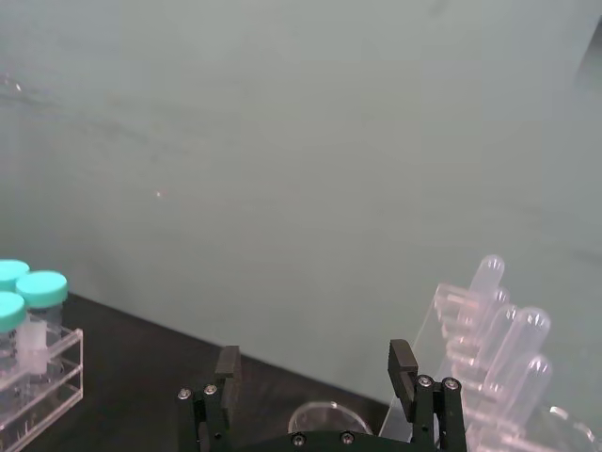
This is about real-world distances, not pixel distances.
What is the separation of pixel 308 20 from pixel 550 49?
34.1 centimetres

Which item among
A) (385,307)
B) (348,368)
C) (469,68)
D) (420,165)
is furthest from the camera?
(348,368)

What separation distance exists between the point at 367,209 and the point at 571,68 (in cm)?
34.5

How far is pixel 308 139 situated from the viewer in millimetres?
620

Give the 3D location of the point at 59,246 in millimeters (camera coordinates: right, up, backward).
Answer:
(-550, -44, -843)

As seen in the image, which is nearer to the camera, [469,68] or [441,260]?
[469,68]

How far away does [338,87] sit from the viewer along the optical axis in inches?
22.70

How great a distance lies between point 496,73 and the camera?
0.523 metres

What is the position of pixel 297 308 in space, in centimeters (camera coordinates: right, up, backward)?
(-0.4, -16.6, -75.9)

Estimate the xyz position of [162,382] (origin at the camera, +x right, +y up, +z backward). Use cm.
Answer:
(-14.8, -16.8, -39.7)

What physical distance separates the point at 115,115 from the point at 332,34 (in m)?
0.427

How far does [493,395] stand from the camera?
16.7cm

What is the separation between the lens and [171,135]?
0.679 metres

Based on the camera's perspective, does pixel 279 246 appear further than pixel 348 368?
No

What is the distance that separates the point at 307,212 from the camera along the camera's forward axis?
671 mm

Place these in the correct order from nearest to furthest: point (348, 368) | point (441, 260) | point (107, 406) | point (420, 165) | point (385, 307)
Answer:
1. point (107, 406)
2. point (420, 165)
3. point (441, 260)
4. point (385, 307)
5. point (348, 368)

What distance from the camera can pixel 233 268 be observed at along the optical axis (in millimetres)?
759

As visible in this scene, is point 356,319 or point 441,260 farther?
point 356,319

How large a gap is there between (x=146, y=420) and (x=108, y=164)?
1.784 feet

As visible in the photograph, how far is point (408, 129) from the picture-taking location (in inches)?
22.57

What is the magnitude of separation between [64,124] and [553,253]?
916 mm

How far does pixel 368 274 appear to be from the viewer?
688 millimetres

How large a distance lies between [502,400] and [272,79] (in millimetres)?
555
